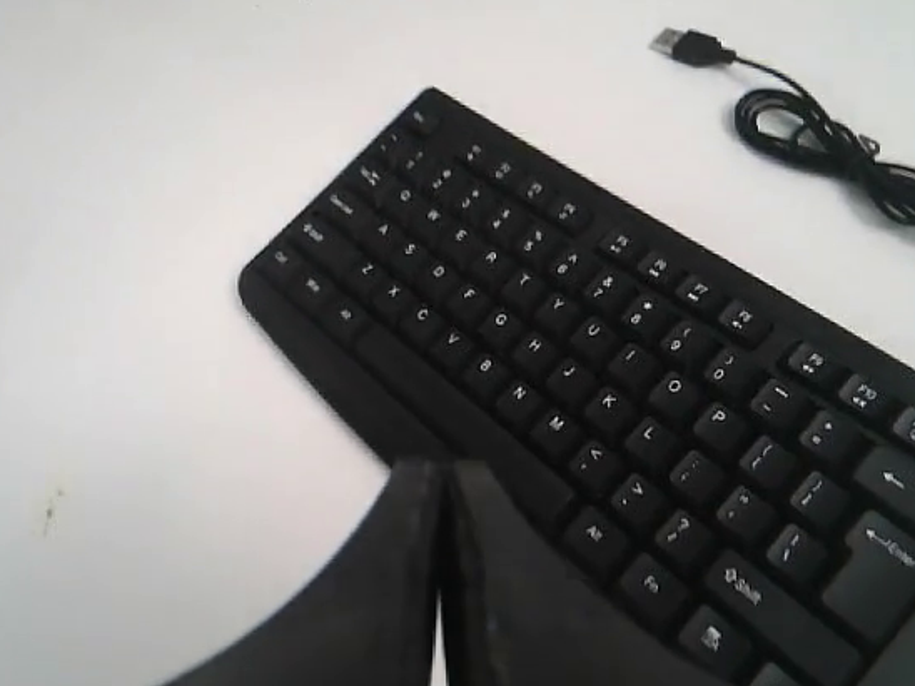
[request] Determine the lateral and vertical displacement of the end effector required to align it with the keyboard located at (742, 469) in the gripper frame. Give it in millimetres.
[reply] Right: 106 mm, then down: 69 mm.
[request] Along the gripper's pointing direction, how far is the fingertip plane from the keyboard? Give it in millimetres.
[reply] Approx. 146 mm.
